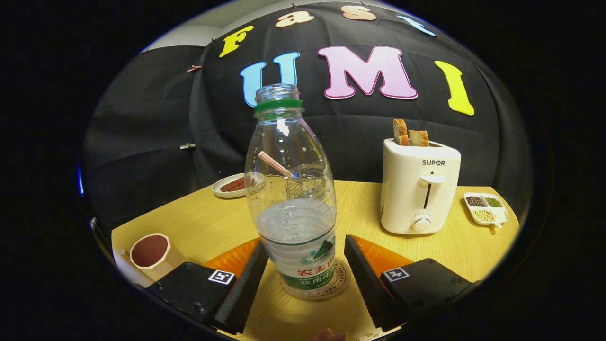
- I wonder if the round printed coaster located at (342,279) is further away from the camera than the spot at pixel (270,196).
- Yep.
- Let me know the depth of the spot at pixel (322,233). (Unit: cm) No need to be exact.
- 9 cm.
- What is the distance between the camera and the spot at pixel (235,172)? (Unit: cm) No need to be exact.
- 83 cm.
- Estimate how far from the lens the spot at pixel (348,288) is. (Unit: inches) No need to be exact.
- 5 in.
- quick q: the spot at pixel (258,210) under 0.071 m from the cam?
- Nope.
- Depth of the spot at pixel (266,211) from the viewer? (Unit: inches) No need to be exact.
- 3 in.
